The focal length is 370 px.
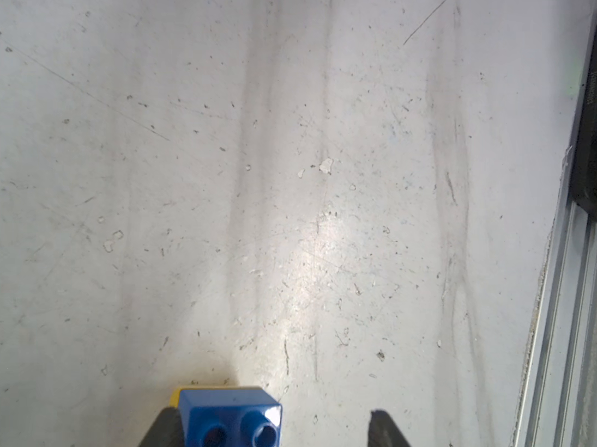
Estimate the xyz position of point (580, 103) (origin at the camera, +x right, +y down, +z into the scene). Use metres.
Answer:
(0.230, -0.093, 0.313)

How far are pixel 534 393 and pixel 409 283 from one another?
131mm

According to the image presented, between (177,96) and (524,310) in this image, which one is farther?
(524,310)

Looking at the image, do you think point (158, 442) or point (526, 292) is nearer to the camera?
point (158, 442)

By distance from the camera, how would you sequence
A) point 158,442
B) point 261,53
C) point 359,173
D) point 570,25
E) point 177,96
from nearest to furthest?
point 158,442 < point 177,96 < point 261,53 < point 359,173 < point 570,25

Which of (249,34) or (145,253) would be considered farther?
(249,34)

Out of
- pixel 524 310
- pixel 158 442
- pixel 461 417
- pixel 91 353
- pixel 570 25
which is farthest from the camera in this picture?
pixel 570 25

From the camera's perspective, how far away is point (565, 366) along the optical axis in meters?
0.272

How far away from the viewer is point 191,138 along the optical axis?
0.151 meters

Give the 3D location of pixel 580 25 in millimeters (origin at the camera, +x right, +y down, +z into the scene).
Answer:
(238, -158, 324)

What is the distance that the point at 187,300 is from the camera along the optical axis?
0.476 ft

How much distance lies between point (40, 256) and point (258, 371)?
9.4cm

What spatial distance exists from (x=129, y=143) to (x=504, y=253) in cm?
23.1

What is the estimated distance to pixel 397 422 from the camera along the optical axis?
19.2 cm

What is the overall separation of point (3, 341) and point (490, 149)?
273 millimetres

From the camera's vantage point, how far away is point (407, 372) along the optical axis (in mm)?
198

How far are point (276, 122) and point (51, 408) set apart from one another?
13.6cm

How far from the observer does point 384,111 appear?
0.675ft

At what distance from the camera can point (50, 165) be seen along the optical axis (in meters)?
0.125

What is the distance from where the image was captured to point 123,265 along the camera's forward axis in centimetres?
13.4

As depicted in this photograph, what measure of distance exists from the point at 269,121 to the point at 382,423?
0.127 meters

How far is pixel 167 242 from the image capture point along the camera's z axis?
14.3 centimetres

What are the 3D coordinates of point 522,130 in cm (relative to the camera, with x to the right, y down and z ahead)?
(15.8, -6.2, 26.9)
